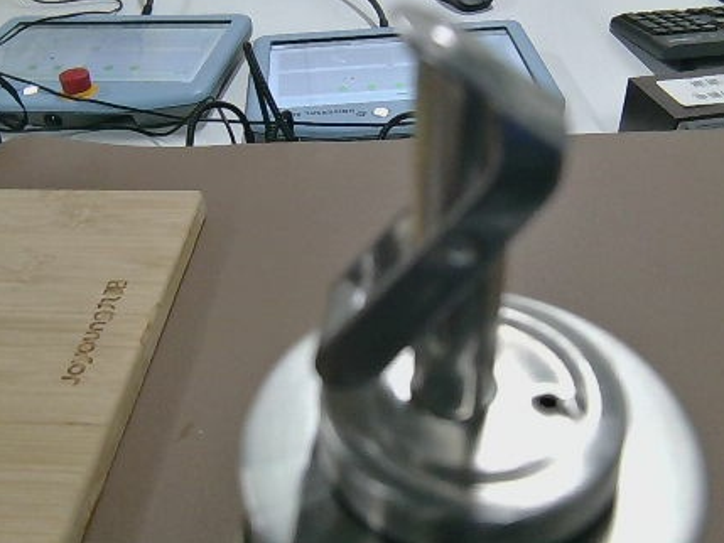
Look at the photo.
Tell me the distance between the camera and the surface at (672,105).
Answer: Somewhere near 63.4cm.
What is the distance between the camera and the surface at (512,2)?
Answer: 101.2cm from the camera.
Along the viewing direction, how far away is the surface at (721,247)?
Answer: 42.4cm, roughly.
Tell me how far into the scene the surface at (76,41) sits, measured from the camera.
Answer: I'd say 87.4cm.
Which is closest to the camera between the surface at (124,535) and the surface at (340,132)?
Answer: The surface at (124,535), by the look of it.
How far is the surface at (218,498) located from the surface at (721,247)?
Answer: Straight line: 29.6cm.
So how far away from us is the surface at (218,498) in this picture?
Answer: 30.7cm or so.
